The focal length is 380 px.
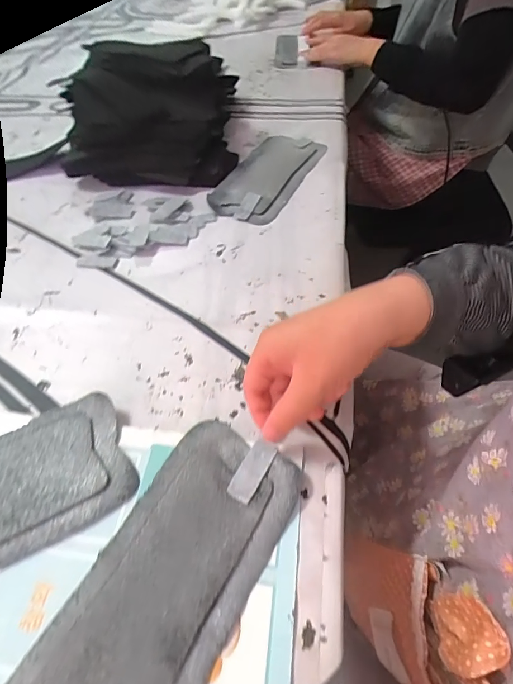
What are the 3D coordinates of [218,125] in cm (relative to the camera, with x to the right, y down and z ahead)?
(-5.8, -32.8, 58.3)

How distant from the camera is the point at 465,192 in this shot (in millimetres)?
961

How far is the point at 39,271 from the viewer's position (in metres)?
0.449

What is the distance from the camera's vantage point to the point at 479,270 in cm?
27.2

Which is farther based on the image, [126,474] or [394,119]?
[394,119]

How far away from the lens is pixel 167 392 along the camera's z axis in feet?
1.118

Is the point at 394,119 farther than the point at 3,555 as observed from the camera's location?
Yes

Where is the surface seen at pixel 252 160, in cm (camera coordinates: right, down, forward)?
(-0.6, -27.3, 57.7)

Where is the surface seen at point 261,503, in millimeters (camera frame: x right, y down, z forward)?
(3, 113, 268)

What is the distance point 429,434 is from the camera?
0.446 metres

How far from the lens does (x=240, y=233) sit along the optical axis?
1.577ft

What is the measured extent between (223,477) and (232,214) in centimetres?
34.7

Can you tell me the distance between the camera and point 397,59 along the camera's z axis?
0.773 m

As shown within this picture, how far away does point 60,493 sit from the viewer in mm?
277

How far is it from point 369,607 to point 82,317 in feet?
1.325

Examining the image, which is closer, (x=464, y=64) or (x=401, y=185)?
(x=464, y=64)

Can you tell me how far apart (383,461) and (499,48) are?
792mm

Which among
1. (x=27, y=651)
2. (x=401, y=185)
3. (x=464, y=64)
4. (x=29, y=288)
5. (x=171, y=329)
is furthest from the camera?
(x=401, y=185)

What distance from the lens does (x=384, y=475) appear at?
1.495 feet

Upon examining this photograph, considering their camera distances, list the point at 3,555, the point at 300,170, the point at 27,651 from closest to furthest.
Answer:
the point at 27,651 → the point at 3,555 → the point at 300,170

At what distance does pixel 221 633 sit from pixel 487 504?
197 millimetres

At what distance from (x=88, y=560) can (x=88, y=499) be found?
4.0 cm

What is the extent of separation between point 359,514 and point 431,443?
0.114 metres
